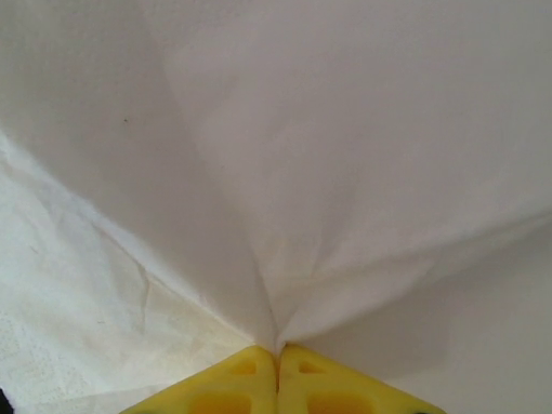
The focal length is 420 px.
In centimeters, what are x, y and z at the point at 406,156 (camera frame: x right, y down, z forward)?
(4.0, -1.5, 12.8)

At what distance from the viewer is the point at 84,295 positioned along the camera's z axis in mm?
123

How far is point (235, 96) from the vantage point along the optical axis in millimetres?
124

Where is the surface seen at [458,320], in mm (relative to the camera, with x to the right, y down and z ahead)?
(61, 38, 140)

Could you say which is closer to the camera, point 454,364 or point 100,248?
point 100,248

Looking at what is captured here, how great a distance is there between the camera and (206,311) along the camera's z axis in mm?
119

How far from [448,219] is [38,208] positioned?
0.120 metres

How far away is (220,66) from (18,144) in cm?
6.0

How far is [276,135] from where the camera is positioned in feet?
0.408

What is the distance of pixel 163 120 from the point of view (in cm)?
12.6

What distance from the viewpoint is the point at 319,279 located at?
12.7 centimetres

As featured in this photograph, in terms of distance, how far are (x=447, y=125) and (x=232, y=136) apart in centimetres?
6.5

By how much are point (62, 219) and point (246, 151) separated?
0.056m

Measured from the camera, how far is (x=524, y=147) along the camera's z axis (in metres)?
0.128

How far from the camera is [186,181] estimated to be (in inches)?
4.96

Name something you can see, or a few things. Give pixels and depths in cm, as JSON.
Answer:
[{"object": "gathered napkin", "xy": [363, 115], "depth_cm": 12.6}]
